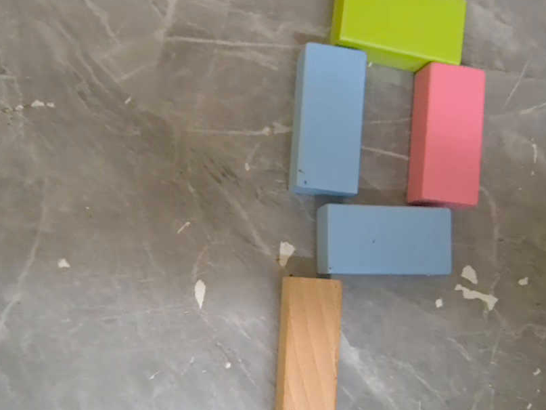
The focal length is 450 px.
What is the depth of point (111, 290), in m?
0.200
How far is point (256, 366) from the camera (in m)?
0.211
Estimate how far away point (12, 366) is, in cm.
19.3
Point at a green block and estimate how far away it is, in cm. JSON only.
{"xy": [399, 20], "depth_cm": 20.7}
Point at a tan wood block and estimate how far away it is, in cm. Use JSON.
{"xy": [308, 369], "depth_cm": 19.9}
